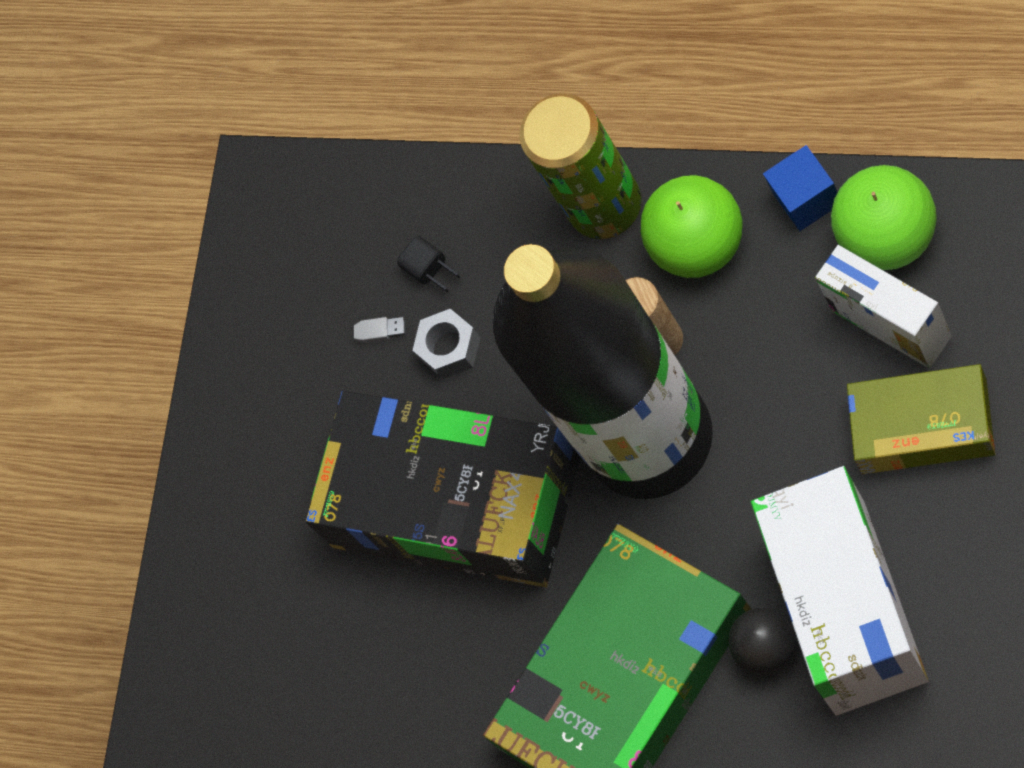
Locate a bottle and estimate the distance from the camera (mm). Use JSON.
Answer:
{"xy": [601, 370], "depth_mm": 2036}

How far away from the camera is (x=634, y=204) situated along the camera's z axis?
2.302 meters

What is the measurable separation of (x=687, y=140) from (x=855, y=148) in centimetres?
15.7

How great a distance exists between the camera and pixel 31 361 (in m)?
3.190

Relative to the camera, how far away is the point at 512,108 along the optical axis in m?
3.144

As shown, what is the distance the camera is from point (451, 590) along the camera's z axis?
2263 mm

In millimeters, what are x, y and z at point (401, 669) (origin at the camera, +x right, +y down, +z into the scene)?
(-74, 191, 2254)

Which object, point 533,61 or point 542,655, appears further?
point 533,61

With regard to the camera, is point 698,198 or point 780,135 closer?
point 698,198

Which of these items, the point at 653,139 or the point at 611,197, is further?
the point at 653,139

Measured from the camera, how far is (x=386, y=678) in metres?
2.254

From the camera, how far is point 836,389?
2.238 meters

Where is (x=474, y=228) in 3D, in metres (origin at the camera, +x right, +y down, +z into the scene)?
(-0.026, -0.108, 2.350)

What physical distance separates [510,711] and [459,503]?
5.57 inches

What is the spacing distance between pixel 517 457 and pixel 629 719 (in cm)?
19.0

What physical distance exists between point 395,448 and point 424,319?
114mm

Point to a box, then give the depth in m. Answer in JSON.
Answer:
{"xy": [884, 306], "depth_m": 2.180}

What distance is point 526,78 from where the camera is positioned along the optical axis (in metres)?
3.151

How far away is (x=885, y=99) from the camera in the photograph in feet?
9.996
